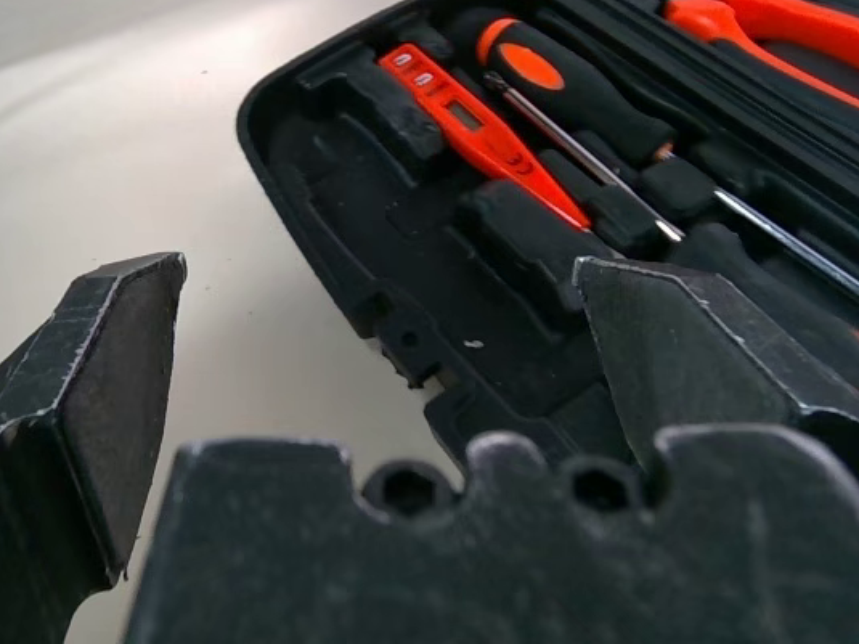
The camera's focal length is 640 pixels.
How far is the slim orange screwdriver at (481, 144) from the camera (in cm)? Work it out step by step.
Physical size ≈ 1.9 cm
Edges: (465, 160), (503, 123)
Size in pixels = √((503 − 465)² + (160 − 123)²) = 53 px
Depth = focal length × physical size / size in pixels = 640 × 1.9 / 53 = 22.9 cm
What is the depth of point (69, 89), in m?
0.29
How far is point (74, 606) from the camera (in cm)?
6.6
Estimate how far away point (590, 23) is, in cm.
23.5
